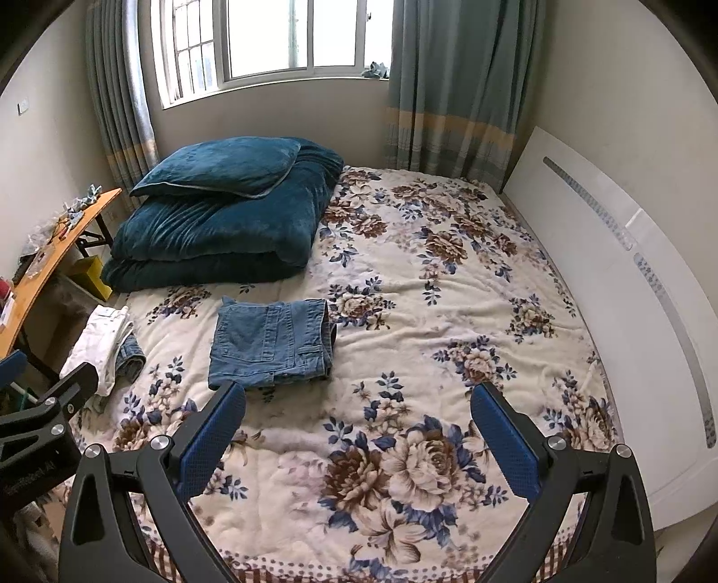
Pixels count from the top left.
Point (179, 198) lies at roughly 77.9 cm from the camera.
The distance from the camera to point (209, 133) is 128.1 cm.
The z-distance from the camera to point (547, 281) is 87.5 cm.
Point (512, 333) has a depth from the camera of 72.7 cm.
